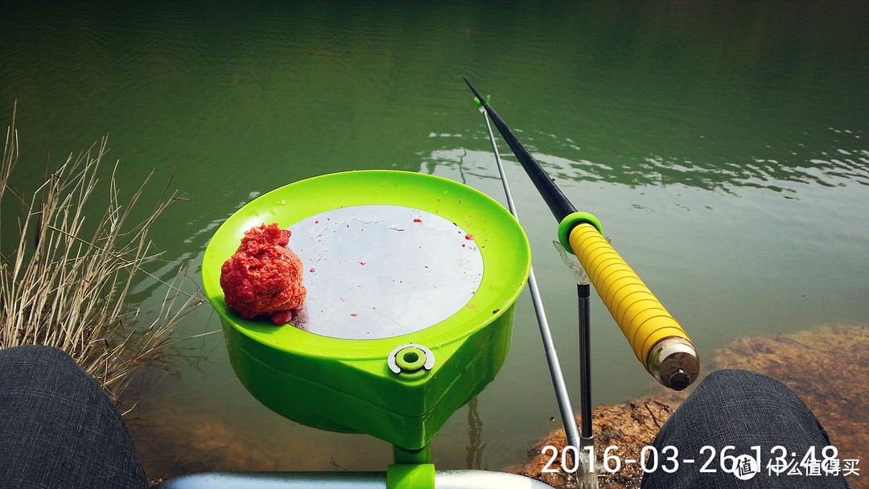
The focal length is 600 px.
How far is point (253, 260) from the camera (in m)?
0.390
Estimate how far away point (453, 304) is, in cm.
44.1
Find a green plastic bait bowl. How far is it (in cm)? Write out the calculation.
Position in the image: (380, 301)
Edges: (231, 358), (529, 248)
Span in the image = sqrt((529 - 231)**2 + (358 - 248)**2) = 318 px
Real span ~ 23.2 cm
Distance = focal length * real span / span in the image = 600 * 23.2 / 318 = 43.8 cm
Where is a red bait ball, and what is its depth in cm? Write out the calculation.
Position in the image: (263, 275)
Edges: (261, 225), (265, 315)
Span in the image = sqrt((265 - 261)**2 + (315 - 225)**2) = 90 px
Real span ~ 6.0 cm
Distance = focal length * real span / span in the image = 600 * 6.0 / 90 = 40.0 cm
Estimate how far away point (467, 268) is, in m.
0.481
